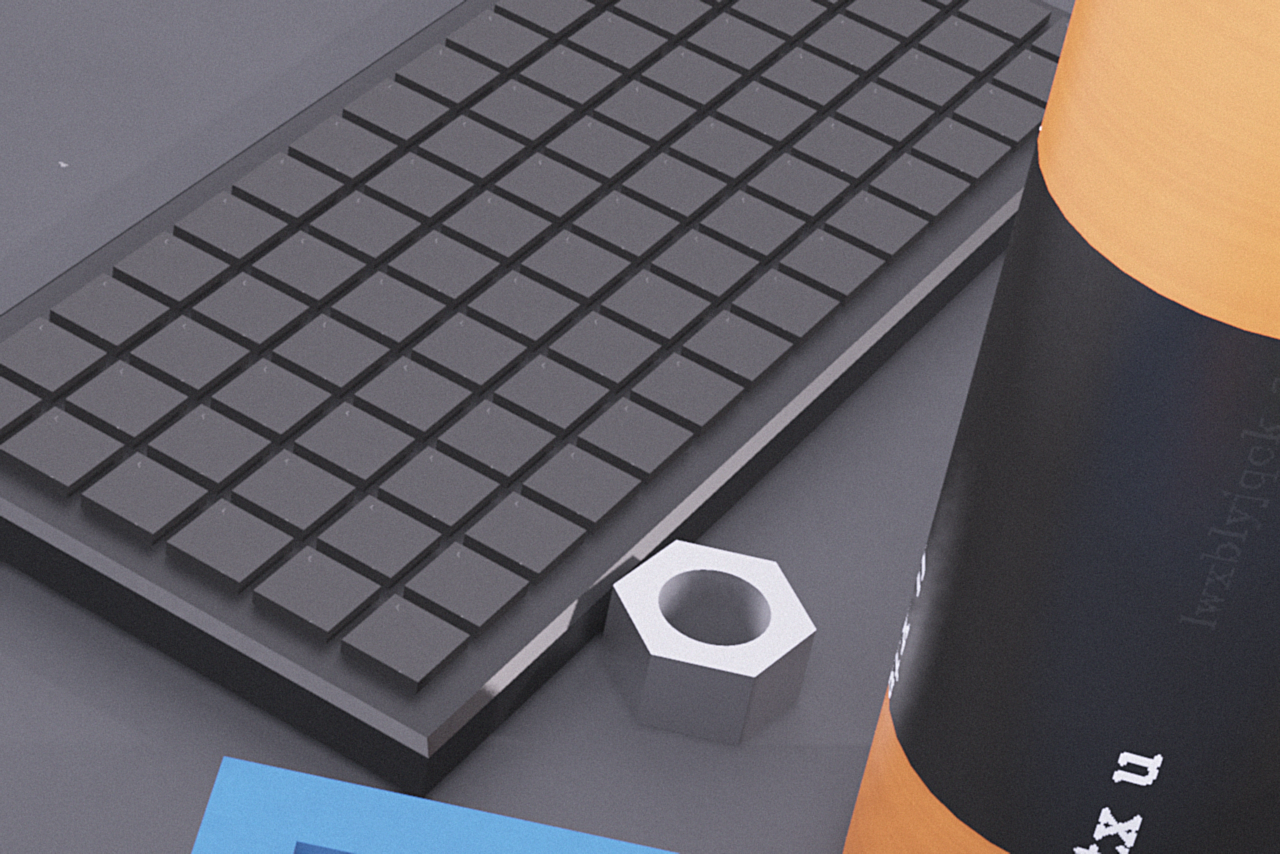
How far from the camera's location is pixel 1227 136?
50.4 centimetres

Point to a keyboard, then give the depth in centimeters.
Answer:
(500,338), 71.1 centimeters

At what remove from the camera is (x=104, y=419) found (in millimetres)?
672

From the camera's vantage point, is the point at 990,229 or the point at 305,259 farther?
the point at 990,229

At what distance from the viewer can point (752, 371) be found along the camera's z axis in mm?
715

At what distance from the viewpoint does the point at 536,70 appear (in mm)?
786

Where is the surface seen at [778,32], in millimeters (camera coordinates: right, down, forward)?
(31, -87, 815)

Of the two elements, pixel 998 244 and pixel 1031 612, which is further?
pixel 998 244

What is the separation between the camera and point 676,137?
780mm

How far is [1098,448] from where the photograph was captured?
0.541 metres

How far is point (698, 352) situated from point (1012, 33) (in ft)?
0.500

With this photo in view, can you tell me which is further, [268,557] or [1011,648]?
[268,557]

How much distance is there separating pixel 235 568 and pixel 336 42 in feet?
0.655

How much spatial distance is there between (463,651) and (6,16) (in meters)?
0.229

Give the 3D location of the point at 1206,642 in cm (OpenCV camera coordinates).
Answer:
(8.5, 3.2, 55.2)

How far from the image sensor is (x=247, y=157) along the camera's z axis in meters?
0.749

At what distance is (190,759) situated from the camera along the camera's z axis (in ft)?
2.073

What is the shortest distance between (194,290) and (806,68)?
0.164m
